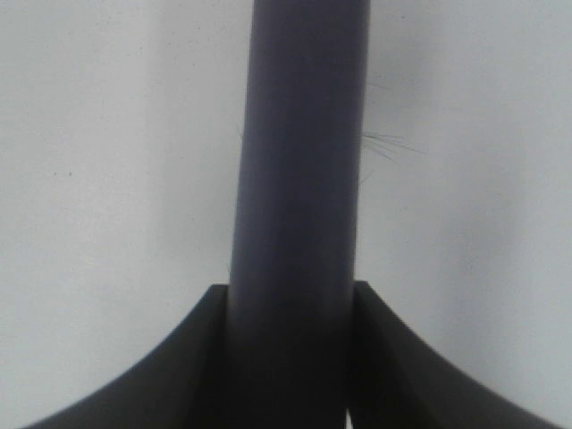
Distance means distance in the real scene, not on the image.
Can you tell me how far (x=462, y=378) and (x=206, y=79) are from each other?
0.177 meters

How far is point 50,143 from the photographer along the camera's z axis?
0.207 m

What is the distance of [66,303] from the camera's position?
21.4 centimetres

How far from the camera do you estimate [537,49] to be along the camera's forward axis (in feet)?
0.774

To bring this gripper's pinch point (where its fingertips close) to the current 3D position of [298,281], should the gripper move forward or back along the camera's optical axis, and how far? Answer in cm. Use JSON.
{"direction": "back", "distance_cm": 2.4}

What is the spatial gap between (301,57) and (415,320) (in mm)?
182

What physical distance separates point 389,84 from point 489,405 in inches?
7.24

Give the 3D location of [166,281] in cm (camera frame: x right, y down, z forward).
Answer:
(-5.9, 4.0, 22.0)

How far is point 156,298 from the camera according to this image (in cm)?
22.0

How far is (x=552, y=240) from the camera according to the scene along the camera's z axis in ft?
0.812

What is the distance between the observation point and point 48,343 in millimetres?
215

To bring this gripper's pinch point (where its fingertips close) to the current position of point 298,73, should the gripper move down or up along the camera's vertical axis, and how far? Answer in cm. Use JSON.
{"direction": "up", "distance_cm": 6.0}

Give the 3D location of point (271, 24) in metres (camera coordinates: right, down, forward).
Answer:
(-0.004, -0.040, 0.104)

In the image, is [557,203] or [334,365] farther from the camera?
[557,203]

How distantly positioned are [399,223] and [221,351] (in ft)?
0.502

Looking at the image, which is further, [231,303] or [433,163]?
[433,163]

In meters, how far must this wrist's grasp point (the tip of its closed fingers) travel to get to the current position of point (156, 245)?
0.116

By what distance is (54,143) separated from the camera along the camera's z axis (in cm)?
20.7

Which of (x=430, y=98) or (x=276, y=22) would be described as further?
(x=430, y=98)

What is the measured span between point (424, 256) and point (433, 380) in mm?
171

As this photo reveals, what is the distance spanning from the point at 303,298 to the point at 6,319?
180mm

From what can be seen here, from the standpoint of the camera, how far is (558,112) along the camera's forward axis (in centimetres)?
24.1

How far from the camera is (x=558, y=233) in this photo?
0.248 meters

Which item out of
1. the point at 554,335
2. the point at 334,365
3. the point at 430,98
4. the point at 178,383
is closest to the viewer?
the point at 178,383

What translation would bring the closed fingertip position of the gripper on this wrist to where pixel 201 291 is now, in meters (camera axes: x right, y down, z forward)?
(-0.043, 0.014, 0.103)

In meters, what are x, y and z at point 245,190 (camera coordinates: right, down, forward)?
(-0.009, -0.002, 0.102)

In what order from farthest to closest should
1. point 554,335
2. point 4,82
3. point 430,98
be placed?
point 554,335, point 430,98, point 4,82
